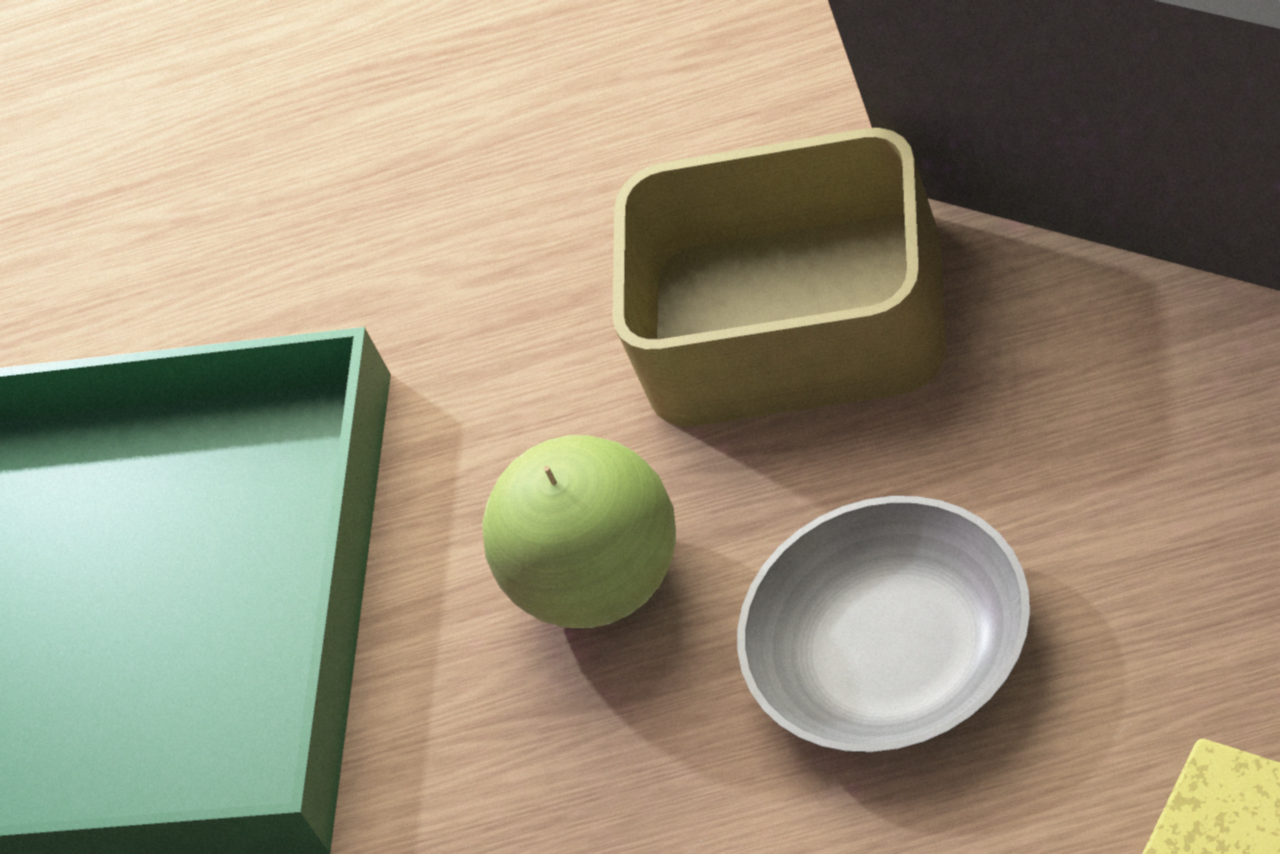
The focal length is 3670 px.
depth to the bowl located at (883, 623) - 1.42 m
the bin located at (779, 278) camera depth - 1.54 m
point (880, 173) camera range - 1.52 m
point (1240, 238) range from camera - 1.45 m
